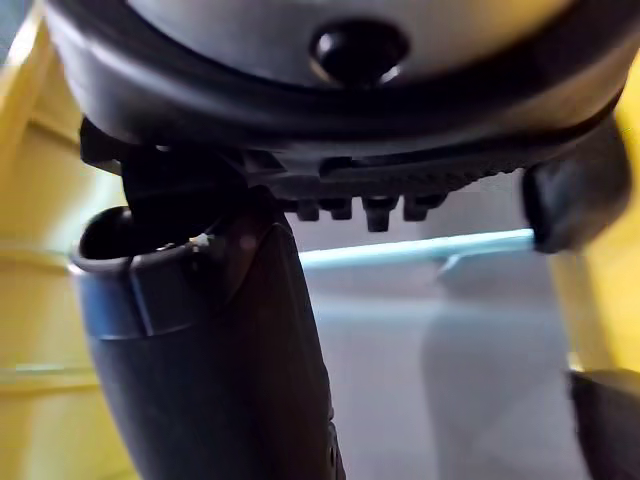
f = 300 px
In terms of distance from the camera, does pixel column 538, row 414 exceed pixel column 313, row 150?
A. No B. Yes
B
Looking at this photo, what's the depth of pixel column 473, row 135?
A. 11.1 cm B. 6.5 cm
B
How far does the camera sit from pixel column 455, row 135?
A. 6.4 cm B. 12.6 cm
A
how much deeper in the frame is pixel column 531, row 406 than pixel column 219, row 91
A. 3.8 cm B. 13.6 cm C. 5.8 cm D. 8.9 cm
D
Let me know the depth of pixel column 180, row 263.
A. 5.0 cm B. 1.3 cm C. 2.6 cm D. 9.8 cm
A
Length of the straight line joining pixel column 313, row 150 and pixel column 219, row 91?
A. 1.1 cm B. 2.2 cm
B
